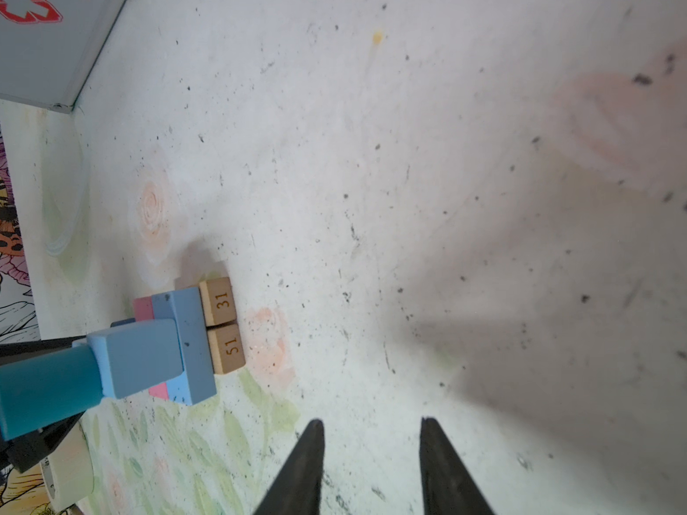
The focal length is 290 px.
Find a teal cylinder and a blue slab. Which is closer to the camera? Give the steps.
Teal cylinder: pixel (45, 388), depth ≈ 13.0 cm
Blue slab: pixel (191, 388), depth ≈ 16.1 cm
Comparison: 13.0 < 16.1
Answer: teal cylinder
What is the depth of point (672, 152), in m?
0.071
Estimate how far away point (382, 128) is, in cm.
11.2
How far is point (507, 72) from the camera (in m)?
0.088
